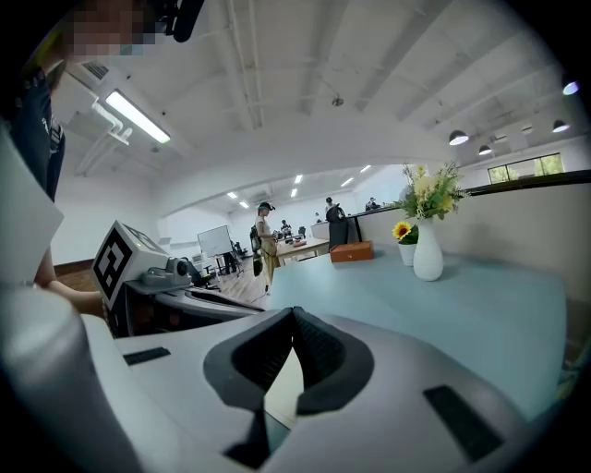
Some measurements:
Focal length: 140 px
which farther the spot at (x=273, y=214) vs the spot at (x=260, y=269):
the spot at (x=273, y=214)
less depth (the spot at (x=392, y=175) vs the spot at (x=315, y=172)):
the spot at (x=315, y=172)
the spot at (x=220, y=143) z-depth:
2.48 m
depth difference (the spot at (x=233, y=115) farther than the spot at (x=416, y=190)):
1.73 m
